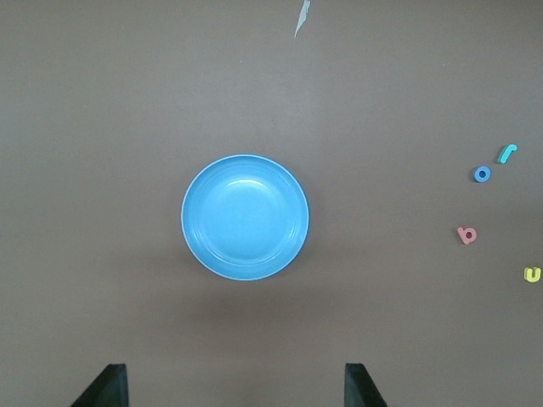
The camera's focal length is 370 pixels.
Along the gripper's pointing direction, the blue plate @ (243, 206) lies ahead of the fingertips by 430 millimeters.
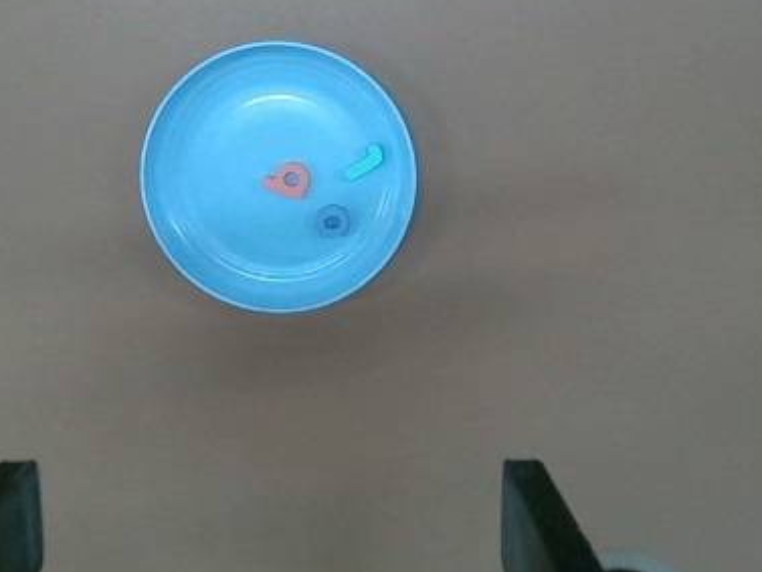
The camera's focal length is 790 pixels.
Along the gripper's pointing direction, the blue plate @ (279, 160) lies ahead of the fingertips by 418 millimeters.
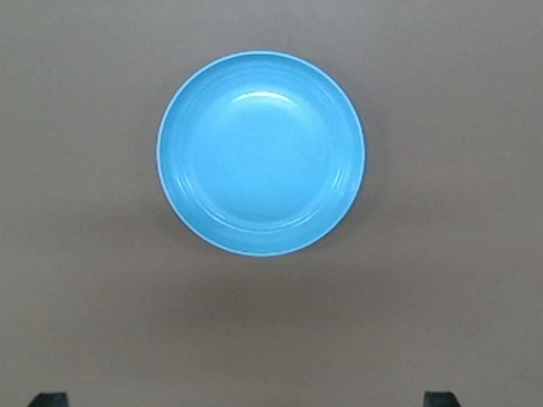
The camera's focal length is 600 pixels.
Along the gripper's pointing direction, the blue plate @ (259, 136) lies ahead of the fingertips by 429 millimeters.
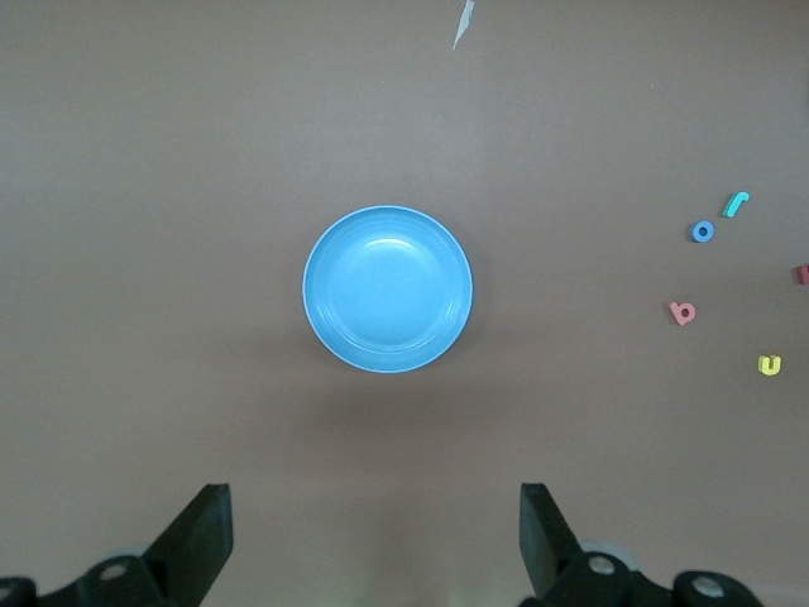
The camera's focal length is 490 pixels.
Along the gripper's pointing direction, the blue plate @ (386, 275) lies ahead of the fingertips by 430 millimeters.
